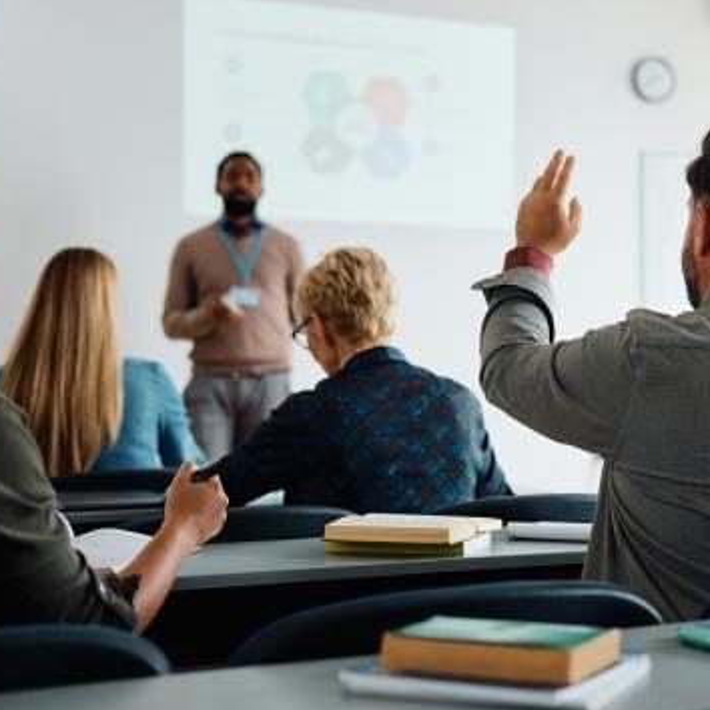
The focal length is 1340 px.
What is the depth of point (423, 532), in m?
2.23
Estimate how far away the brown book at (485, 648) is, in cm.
115.7
